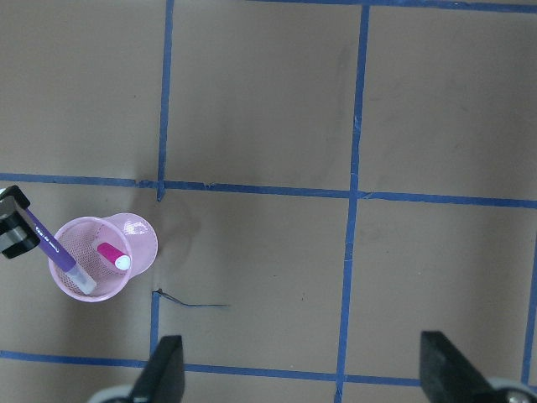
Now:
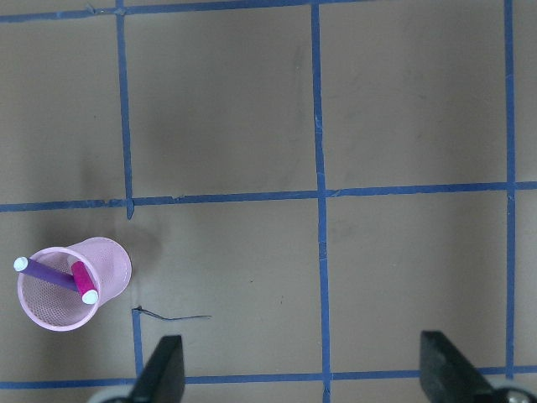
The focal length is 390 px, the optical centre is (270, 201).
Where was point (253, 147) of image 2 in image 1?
[290, 141]
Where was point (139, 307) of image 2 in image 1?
[160, 290]
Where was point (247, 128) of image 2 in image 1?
[285, 121]
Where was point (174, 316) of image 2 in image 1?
[193, 302]
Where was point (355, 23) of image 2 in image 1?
[404, 28]
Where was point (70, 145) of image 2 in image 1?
[107, 122]
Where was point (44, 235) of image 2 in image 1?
[75, 209]
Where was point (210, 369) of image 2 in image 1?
[224, 359]
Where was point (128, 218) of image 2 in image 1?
[158, 200]
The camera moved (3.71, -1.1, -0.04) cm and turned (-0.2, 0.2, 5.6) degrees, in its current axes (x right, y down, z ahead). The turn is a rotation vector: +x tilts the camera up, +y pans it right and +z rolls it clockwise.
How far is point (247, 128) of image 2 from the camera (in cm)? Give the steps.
In image 1: (285, 121)
Lens distortion: small
With the camera's turn undone = (285, 121) rotated by (0.2, -0.2, -5.6) degrees = (276, 119)
Parallax in x = 276 - 247 = 29 px
Pixels from centre = 276 - 270 = 6 px
Depth = (focal length × move right - pixels from centre × move ahead) / parallax = (390 × 3.71 - 6 × (-0.04)) / 29 = (1446.9 - (-0.24)) / 29 = 1447.14 / 29 = 49.9 cm
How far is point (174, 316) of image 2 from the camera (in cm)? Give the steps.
In image 1: (193, 302)
Lens distortion: small
With the camera's turn undone = (193, 302) rotated by (0.2, -0.2, -5.6) degrees = (202, 308)
Parallax in x = 202 - 174 = 28 px
Pixels from centre = 202 - 270 = -68 px
Depth = (focal length × move right - pixels from centre × move ahead) / parallax = (390 × 3.71 - (-68) × (-0.04)) / 28 = (1446.9 - 2.72) / 28 = 1444.18 / 28 = 51.6 cm
